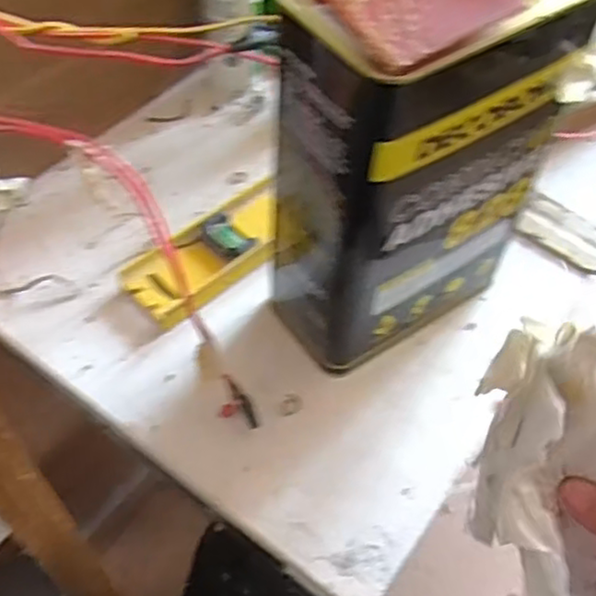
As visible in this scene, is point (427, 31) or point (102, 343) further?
point (102, 343)

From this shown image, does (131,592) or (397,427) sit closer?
(397,427)

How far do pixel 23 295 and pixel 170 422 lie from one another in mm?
157

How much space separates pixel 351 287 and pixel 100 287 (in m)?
0.202

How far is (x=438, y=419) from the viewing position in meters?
0.469

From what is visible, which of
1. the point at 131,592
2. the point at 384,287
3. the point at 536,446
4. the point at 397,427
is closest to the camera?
the point at 536,446

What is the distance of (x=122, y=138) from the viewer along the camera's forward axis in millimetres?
631

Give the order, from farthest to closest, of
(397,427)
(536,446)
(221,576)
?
(221,576) > (397,427) > (536,446)

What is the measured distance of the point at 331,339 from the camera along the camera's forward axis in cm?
45.9

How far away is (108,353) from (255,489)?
0.140 m

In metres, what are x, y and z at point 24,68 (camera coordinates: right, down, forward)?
(-0.190, -0.160, 0.496)

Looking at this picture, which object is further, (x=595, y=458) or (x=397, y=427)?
(x=397, y=427)

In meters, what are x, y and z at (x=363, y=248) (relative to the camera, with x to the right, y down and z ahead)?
(0.036, -0.028, 0.391)

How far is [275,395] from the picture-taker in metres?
0.476

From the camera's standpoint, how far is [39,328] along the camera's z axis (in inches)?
19.65

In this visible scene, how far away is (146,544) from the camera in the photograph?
113.7cm

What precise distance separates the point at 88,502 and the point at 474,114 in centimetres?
87.6

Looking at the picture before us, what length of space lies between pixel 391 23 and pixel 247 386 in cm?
27.0

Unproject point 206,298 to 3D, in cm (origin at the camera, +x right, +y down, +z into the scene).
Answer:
(-6.6, 0.0, 51.1)

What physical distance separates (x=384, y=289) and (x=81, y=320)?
225 millimetres

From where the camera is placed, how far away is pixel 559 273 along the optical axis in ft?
1.776

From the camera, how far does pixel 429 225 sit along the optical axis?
0.396 meters

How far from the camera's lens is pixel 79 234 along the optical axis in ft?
1.826
